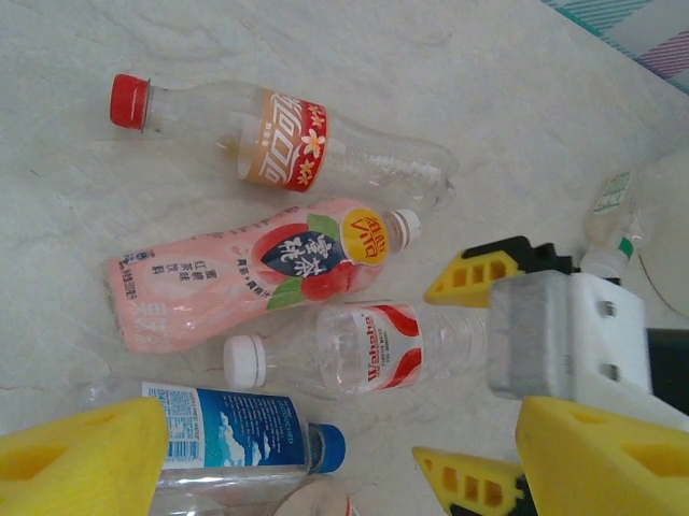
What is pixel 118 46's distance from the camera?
28.4 centimetres

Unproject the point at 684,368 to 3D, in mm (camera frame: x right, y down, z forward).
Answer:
(134, 42, 163)

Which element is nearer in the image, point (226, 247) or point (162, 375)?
point (226, 247)

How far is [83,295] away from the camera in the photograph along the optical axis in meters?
0.250

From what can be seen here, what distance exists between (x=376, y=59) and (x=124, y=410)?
1.244 ft

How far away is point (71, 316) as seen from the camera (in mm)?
246

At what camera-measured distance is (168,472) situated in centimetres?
18.1

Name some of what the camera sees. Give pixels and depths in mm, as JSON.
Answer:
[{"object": "red-capped cola bottle", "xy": [280, 140], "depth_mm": 261}, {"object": "blue-labelled bottle", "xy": [238, 430], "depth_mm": 211}, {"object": "pink peach bottle", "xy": [249, 280], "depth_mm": 237}]

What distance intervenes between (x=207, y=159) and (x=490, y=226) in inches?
10.70

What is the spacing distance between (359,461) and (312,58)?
324 mm

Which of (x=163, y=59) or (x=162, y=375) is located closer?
(x=162, y=375)

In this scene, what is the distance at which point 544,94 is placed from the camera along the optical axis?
0.495m

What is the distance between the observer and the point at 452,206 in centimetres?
39.7

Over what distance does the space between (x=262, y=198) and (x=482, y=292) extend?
0.172 metres

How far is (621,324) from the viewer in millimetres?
136

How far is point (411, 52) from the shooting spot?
408mm

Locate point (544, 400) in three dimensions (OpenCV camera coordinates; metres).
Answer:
(0.042, 0.029, 0.085)
